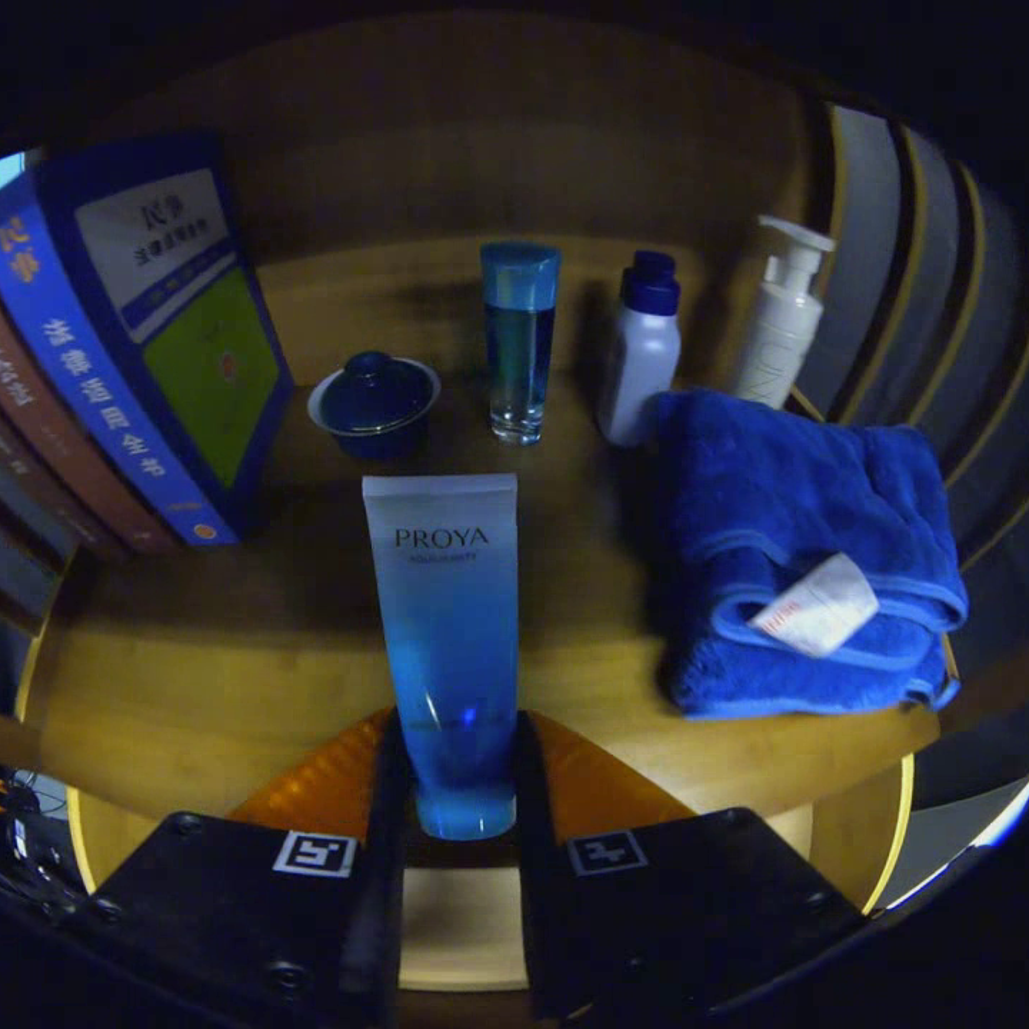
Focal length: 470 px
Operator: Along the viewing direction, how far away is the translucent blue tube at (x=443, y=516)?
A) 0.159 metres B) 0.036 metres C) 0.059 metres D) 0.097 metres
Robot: D
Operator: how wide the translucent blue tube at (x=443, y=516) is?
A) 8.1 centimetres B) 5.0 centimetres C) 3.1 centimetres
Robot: C
